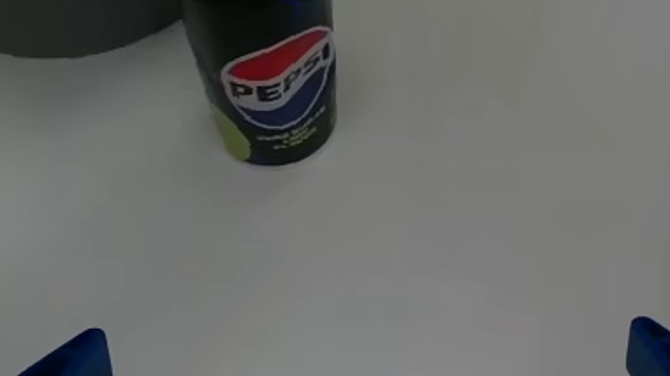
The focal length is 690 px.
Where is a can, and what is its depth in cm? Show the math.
Pixel: (259, 25)
Edge pixels: (188, 42), (331, 4)
Size in the image = sqrt((331 - 188)^2 + (42 - 4)^2) = 148 px
Actual size ≈ 5.1 cm
Depth = focal length * actual size / size in the image = 690 * 5.1 / 148 = 23.8 cm
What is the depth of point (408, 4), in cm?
34.5
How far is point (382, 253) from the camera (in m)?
0.270
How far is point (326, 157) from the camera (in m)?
0.295
